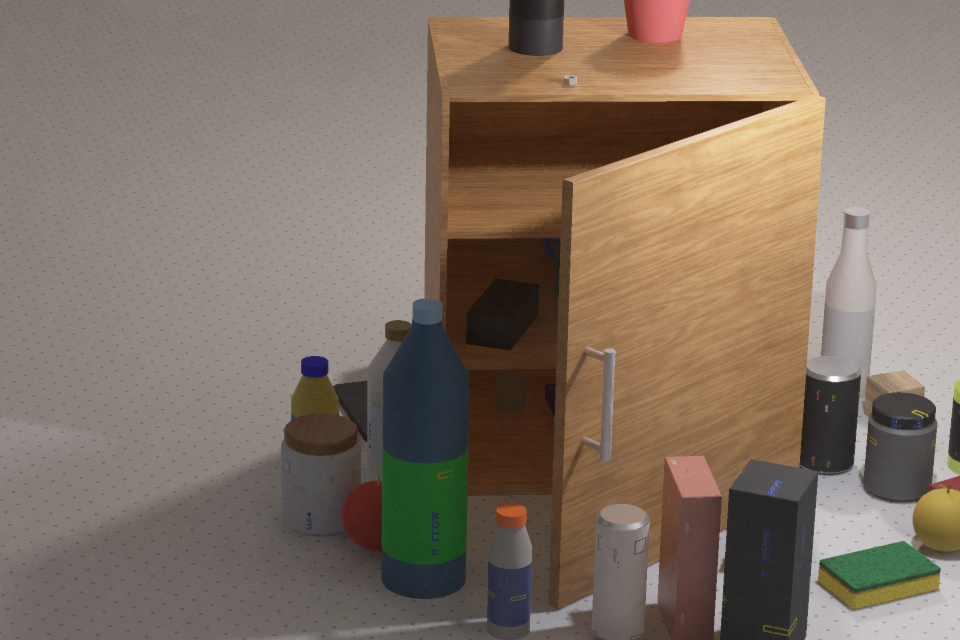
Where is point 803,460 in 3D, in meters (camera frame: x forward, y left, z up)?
(3.192, -0.367, -0.159)

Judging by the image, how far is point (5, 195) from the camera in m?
3.963

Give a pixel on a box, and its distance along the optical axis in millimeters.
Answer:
(689,548), 2777 millimeters

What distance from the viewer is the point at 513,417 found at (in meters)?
3.296

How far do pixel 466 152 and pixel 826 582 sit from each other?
66.9 centimetres

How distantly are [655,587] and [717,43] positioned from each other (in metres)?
0.621

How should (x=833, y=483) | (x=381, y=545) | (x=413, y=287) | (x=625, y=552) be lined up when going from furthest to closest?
(x=413, y=287) > (x=833, y=483) > (x=381, y=545) > (x=625, y=552)

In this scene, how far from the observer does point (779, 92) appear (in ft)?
9.739

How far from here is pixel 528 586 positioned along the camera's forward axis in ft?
9.231

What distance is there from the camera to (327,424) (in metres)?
3.023

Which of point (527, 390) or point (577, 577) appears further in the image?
point (527, 390)

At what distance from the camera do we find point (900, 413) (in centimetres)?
309.4

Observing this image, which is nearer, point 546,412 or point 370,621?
point 370,621

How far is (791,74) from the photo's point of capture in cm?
302.6

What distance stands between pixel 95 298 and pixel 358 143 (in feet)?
2.276

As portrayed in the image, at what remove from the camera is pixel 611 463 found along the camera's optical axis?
2.874 m

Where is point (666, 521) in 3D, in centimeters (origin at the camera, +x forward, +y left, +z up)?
(283.7, -18.8, -20.3)

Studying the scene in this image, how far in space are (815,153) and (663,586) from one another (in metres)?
0.489
